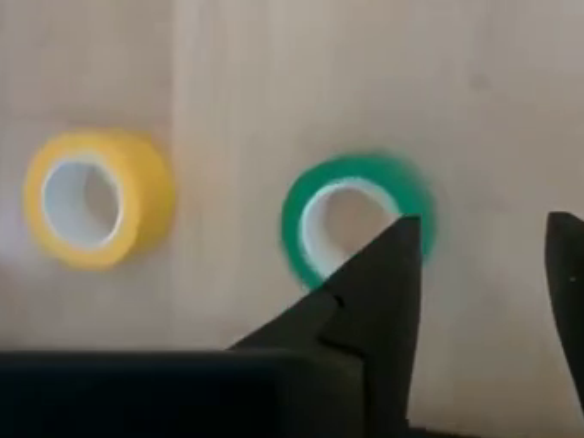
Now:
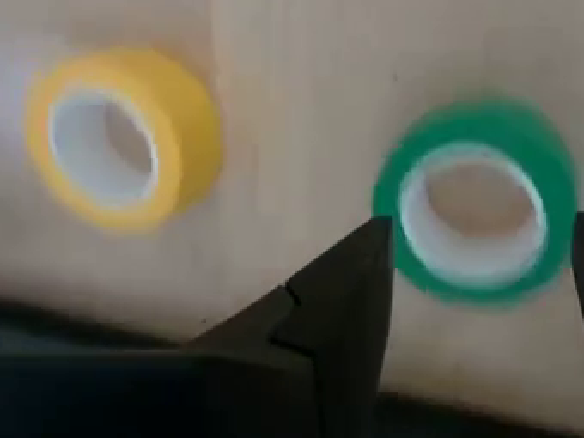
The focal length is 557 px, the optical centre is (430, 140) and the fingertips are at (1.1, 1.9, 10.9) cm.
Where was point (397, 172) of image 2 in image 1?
[298, 205]
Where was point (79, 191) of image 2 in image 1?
[58, 240]
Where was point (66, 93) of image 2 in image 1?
[59, 160]
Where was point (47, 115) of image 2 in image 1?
[42, 179]
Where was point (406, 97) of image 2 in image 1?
[309, 155]
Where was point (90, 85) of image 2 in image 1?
[79, 151]
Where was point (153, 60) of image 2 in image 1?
[128, 137]
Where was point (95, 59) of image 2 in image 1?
[84, 132]
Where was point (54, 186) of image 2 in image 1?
[39, 238]
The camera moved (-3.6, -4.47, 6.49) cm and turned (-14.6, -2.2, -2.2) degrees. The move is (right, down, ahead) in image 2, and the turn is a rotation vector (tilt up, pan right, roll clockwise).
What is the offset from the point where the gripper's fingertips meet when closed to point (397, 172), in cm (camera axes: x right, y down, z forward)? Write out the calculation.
Match in image 1: (298, 205)
Lens distortion: small
Corrected for the turn = (298, 205) rotated by (14.6, 2.2, 2.2) degrees = (320, 58)
Parallax in y = 58 - 172 = -114 px
Pixels from centre = 58 - 140 = -82 px
Depth = (focal length * move down - pixels from centre * move ahead) / parallax = (557 * (-4.47) - (-82) * 6.49) / (-114) = (-2489.79 - (-532.18)) / (-114) = -1957.61 / (-114) = 17.2 cm
Right of the camera = (x - centre x) * depth / focal length = (397 - 430) * 17.2 / 557 = -1.0 cm
Down from the camera = (y - centre y) * depth / focal length = (172 - 140) * 17.2 / 557 = 1.0 cm
Offset = (right, down, depth) - fingertips = (-1.0, 1.0, 17.2) - (1.1, 1.9, 10.9) = (-2.1, -0.9, 6.3) cm
Is that point where the fingertips would close? no
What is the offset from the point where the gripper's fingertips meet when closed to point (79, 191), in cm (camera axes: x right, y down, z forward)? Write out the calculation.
Match in image 1: (58, 240)
Lens distortion: small
Corrected for the turn = (58, 240) rotated by (14.6, 2.2, 2.2) degrees = (91, 83)
Parallax in y = 83 - 191 = -108 px
Pixels from centre = 83 - 140 = -57 px
Depth = (focal length * move down - pixels from centre * move ahead) / parallax = (557 * (-4.47) - (-57) * 6.49) / (-108) = (-2489.79 - (-369.93)) / (-108) = -2119.86 / (-108) = 19.6 cm
Right of the camera = (x - centre x) * depth / focal length = (79 - 430) * 19.6 / 557 = -12.4 cm
Down from the camera = (y - centre y) * depth / focal length = (191 - 140) * 19.6 / 557 = 1.8 cm
Offset = (right, down, depth) - fingertips = (-12.4, 1.8, 19.6) - (1.1, 1.9, 10.9) = (-13.5, -0.1, 8.7) cm
Is that point where the fingertips would close? no
